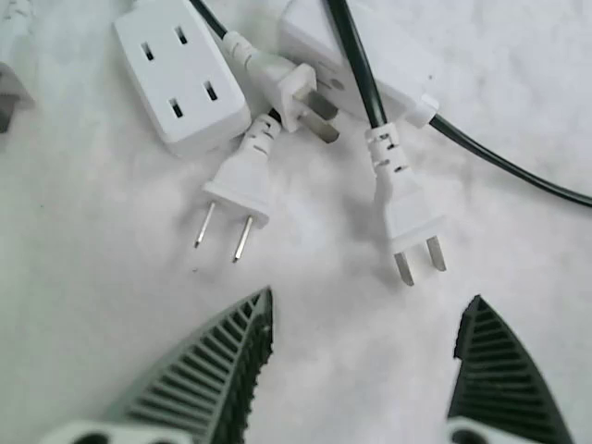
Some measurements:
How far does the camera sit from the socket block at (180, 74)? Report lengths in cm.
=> Around 14.0 cm.
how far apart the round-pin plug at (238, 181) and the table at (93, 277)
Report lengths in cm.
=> Around 5.9 cm.
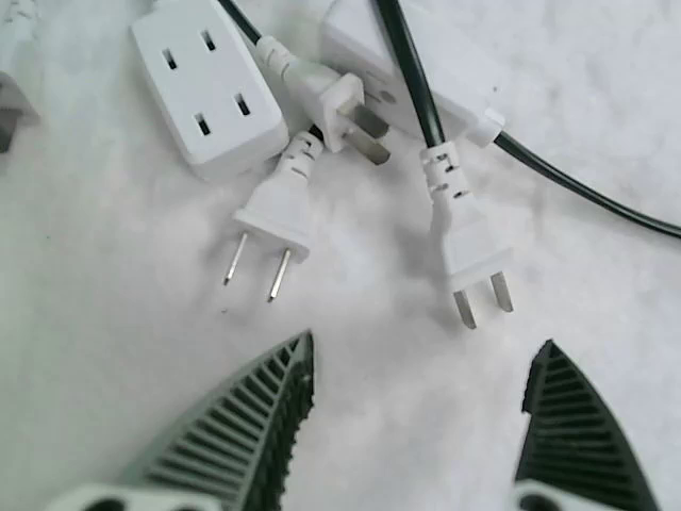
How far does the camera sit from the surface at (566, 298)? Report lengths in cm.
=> Around 14.7 cm.
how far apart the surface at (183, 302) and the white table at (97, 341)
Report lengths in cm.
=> Around 2.7 cm.
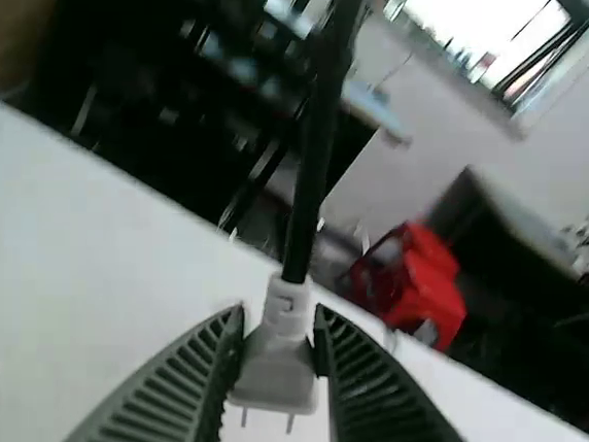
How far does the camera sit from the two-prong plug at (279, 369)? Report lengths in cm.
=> Around 11.4 cm.
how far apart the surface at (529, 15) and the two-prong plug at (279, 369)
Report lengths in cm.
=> Around 220.8 cm.
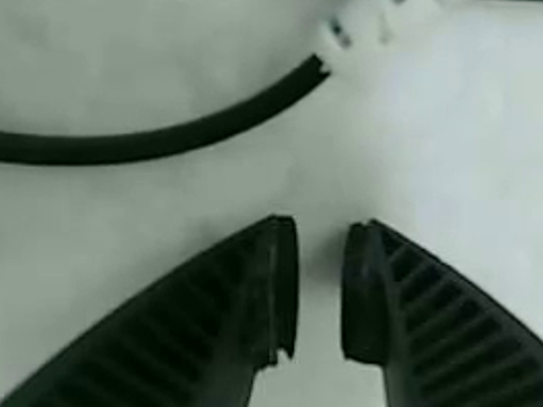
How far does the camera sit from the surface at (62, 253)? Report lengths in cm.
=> Around 12.4 cm.
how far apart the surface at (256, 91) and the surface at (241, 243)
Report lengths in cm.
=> Around 1.9 cm.
